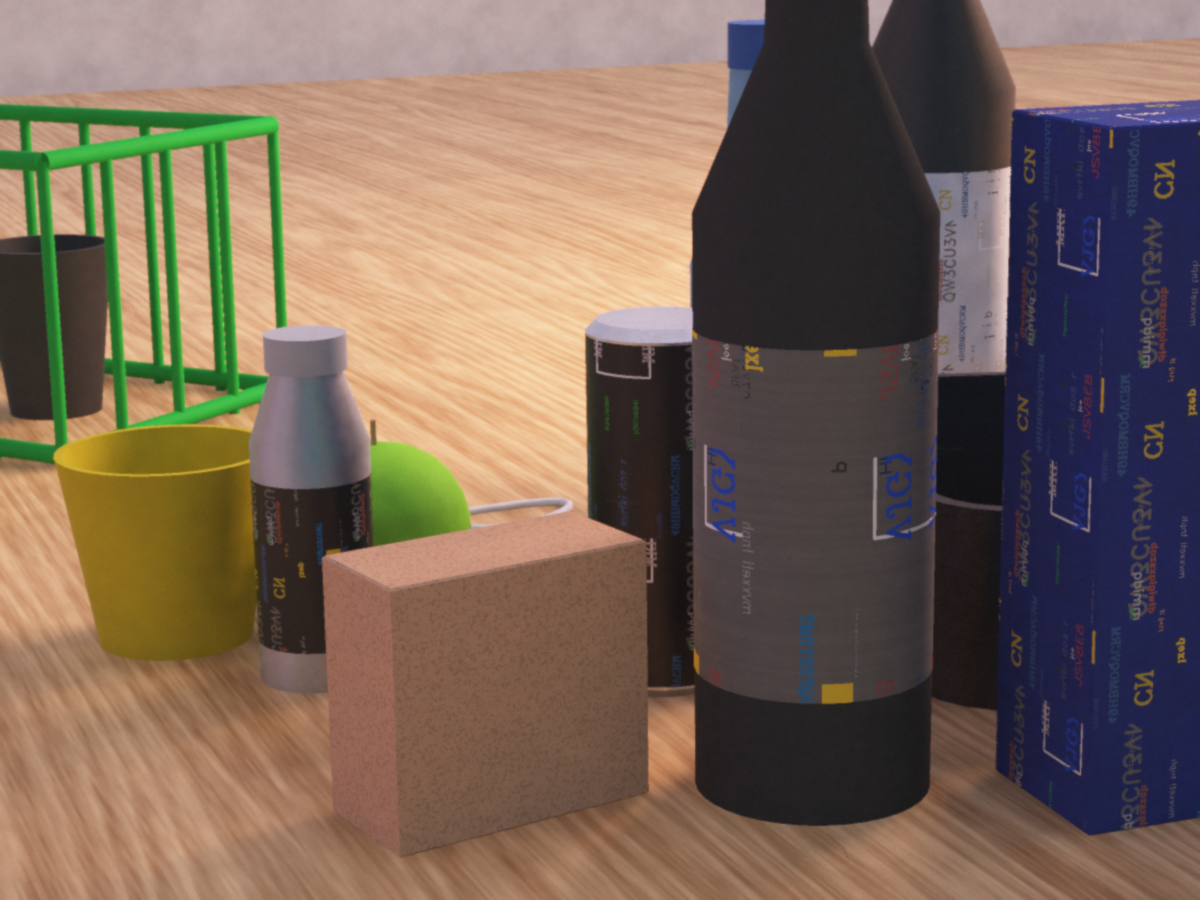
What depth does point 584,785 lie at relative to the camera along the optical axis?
75.8cm

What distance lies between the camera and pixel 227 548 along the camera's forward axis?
2.966ft

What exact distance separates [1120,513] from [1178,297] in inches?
2.59

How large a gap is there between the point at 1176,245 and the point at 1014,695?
159 mm

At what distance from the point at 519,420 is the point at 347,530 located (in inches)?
17.33

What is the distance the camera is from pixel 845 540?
0.724 metres

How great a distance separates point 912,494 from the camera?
73.2 cm

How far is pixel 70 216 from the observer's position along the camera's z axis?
6.894 feet

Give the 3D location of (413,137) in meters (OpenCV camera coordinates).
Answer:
(-0.208, -0.348, 2.681)

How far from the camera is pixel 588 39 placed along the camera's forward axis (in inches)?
140.35

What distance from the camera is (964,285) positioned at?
44.19 inches

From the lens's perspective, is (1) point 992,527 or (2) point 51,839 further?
(1) point 992,527

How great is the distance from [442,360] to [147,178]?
0.687ft

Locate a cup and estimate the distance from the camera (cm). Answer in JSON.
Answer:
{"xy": [31, 324], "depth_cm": 129.7}

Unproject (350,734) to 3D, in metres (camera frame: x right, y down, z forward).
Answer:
(-0.077, 0.088, 0.742)

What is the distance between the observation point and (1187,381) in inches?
27.92

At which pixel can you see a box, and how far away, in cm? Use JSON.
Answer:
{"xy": [486, 679], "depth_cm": 73.0}

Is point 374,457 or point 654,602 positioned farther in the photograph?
point 374,457

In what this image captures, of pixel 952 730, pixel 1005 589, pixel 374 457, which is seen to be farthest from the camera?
pixel 374 457
